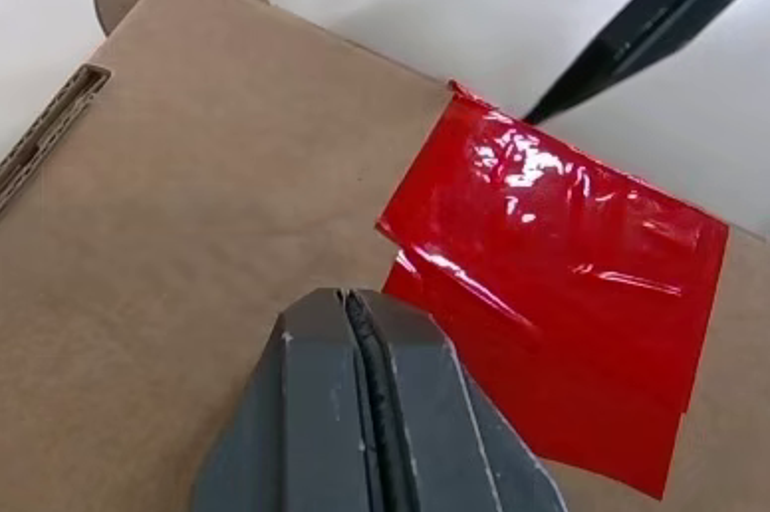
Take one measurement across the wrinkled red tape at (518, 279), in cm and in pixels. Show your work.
Actual size ≈ 5.1 cm
Endpoints: (383, 210), (695, 371)
Size in pixels = √((695 - 383)² + (371 - 210)²) = 351 px
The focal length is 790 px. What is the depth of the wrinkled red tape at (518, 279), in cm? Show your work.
Depth = focal length × actual size / size in pixels = 790 × 5.1 / 351 = 11.5 cm
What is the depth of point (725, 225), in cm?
12.8
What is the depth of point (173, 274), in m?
0.108
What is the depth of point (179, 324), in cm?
10.5
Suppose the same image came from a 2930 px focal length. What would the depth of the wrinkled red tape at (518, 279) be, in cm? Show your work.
Depth = focal length × actual size / size in pixels = 2930 × 5.1 / 351 = 42.6 cm
